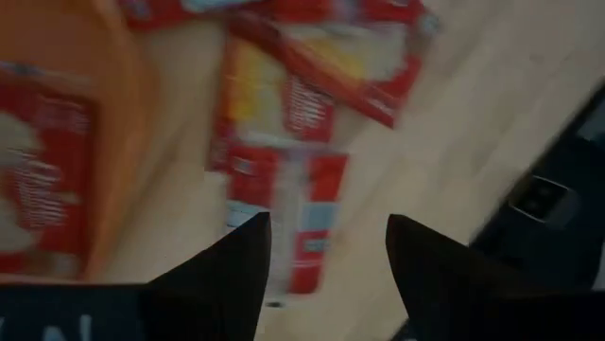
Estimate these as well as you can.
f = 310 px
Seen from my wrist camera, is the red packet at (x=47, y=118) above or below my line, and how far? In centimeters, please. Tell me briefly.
Jog 1.7cm up.
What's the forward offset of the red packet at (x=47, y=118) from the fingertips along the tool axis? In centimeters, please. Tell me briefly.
Around 12.6cm forward.
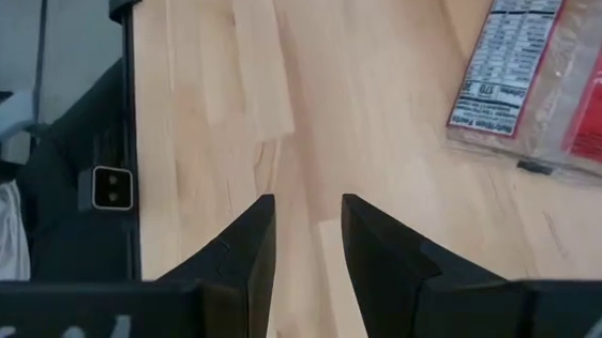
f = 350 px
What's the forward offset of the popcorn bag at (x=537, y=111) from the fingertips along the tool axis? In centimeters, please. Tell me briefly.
Around 10.7cm forward.
